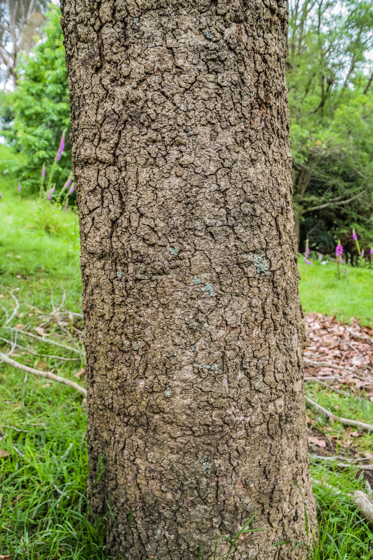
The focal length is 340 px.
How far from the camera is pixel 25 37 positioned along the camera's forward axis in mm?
20156

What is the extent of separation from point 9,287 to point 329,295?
4810 millimetres

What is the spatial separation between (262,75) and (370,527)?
192 cm

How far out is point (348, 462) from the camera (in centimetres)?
203

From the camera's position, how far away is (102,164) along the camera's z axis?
44.8 inches

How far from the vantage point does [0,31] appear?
20.8 metres

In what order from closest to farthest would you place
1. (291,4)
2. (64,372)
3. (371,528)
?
(371,528) → (64,372) → (291,4)

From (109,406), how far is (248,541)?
27.2 inches

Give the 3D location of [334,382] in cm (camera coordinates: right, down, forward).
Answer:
(134, 93, 309)

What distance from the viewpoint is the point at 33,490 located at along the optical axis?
66.8 inches

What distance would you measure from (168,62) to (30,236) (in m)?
4.76

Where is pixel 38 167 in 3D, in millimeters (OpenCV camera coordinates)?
(-3961, -3011, 9125)

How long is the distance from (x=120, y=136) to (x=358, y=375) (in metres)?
3.09

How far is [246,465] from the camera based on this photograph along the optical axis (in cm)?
120

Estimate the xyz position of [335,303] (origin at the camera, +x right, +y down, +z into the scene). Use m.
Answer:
(2.29, 0.36, 5.26)

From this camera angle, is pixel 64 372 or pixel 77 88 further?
pixel 64 372

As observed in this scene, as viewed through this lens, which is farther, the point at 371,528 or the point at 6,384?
the point at 6,384

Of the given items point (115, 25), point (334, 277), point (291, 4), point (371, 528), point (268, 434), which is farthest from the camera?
point (291, 4)

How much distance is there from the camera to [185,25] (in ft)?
3.26

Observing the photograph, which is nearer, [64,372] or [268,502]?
[268,502]

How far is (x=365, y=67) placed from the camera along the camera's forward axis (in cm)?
1141

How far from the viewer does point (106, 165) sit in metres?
1.13

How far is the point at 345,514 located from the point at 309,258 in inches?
408
